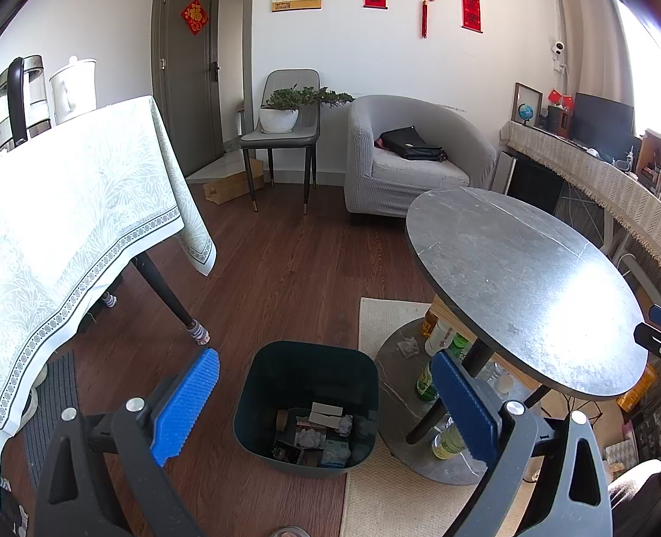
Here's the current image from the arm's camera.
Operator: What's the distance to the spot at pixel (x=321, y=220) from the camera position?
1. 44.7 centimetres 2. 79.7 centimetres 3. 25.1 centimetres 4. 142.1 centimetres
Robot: 4
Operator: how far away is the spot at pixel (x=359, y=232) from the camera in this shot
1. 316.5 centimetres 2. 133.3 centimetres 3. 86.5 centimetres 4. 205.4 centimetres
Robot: 2
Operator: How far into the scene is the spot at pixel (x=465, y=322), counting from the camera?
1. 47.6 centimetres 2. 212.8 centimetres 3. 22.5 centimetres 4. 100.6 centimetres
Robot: 3
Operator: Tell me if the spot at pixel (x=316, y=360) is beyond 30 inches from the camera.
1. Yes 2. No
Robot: 2
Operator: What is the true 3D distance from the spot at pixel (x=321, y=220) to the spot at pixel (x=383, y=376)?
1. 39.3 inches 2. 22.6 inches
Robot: 1
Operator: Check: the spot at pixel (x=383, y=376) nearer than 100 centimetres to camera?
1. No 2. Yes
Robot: 2
